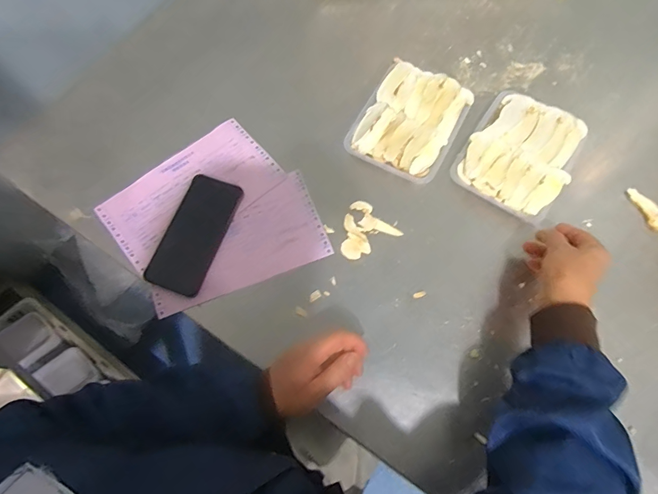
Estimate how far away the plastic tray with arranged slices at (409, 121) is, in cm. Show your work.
Edges: (443, 73), (391, 173)
True size ≈ 16.3 cm
Size in pixels = sqrt((443 - 391)^2 + (173 - 73)^2) = 113 px
Focal length ≈ 400 px
Depth = focal length * true size / size in pixels = 400 * 16.3 / 113 = 57.7 cm
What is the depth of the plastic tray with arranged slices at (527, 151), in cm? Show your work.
Edges: (556, 106), (501, 208)
True size ≈ 16.2 cm
Size in pixels = sqrt((556 - 501)^2 + (208 - 106)^2) = 116 px
Depth = focal length * true size / size in pixels = 400 * 16.2 / 116 = 55.9 cm
